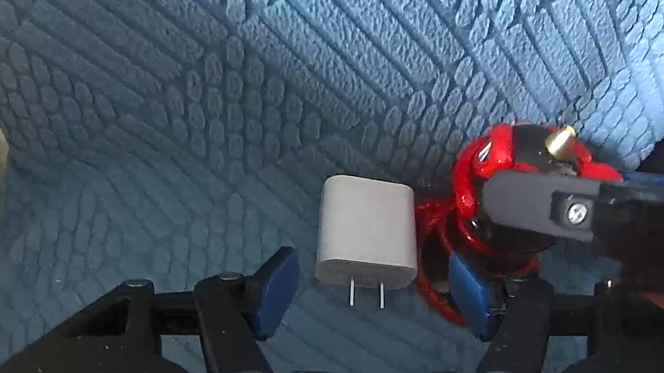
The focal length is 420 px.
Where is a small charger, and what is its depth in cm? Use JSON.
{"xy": [368, 228], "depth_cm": 18.2}
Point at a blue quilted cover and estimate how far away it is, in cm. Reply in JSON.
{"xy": [220, 9], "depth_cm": 13.5}
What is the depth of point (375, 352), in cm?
17.1
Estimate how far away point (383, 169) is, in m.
0.201
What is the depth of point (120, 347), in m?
0.061
